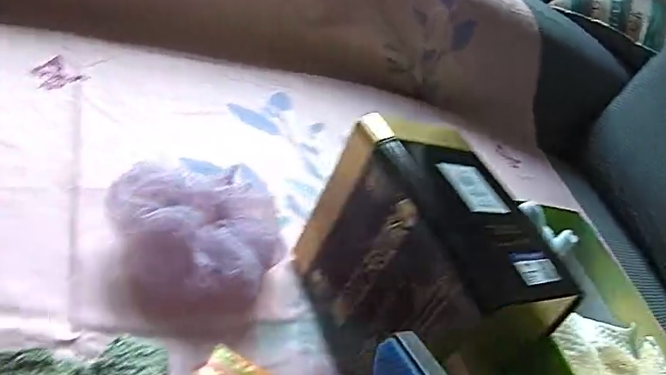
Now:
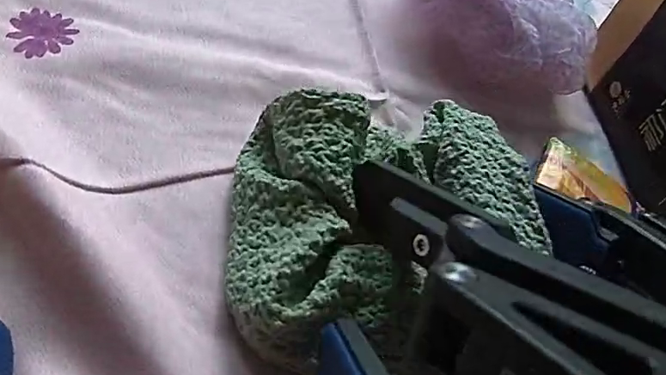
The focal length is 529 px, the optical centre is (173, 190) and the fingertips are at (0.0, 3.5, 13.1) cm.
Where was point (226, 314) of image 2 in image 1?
out of view
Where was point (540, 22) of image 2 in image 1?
[214, 252]
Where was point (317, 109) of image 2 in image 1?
[12, 362]
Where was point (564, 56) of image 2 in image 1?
[237, 275]
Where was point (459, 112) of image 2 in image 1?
[128, 344]
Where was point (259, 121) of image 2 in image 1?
out of view
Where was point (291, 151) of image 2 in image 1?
out of view
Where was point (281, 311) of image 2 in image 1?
out of view
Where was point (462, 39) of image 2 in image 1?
[147, 278]
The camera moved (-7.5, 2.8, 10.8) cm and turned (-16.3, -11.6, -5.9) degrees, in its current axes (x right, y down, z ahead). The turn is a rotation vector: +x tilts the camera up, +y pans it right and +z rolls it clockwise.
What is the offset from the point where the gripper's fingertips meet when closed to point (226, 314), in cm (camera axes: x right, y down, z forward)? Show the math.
In image 1: out of view, so can't triangulate
Depth by eye ≈ 13.0 cm
Right of the camera = (x - centre x) * depth / focal length = (226 - 173) * 13.0 / 529 = 1.3 cm
Down from the camera = (y - centre y) * depth / focal length = (314 - 190) * 13.0 / 529 = 3.0 cm
From the fingertips = (right, down, depth) - fingertips = (1.3, 3.0, 13.0) - (0.0, 3.5, 13.1) = (1.3, -0.5, -0.1) cm
Between the fingers? yes
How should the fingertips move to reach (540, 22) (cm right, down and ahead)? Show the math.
In image 1: (214, 252)
Lens distortion: too large to triangulate
Depth by eye ≈ 18.2 cm
Right of the camera ≈ 16.1 cm
Down from the camera ≈ -7.3 cm
From the fingertips = (right, down, depth) - fingertips = (16.1, -7.3, 18.2) - (0.0, 3.5, 13.1) = (16.1, -10.8, 5.1) cm
Between the fingers? no
